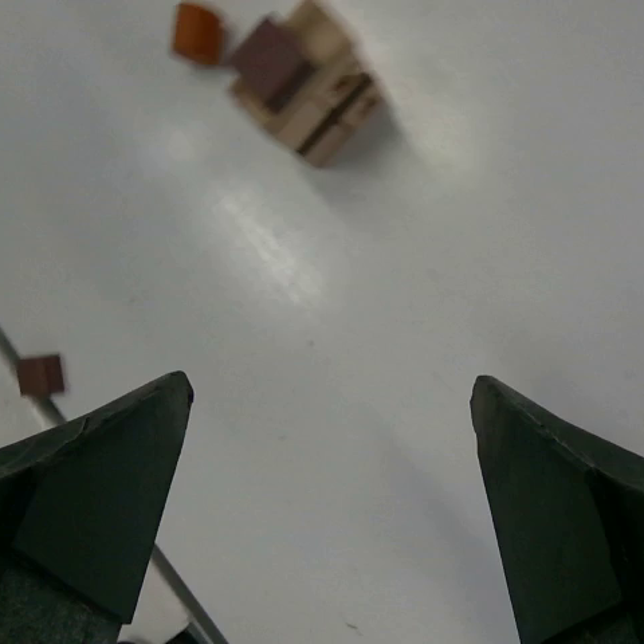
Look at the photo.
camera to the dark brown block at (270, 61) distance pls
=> about 25 cm
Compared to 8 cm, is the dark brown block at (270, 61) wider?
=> no
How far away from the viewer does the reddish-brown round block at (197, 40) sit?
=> about 33 cm
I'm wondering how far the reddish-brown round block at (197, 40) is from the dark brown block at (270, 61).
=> about 11 cm
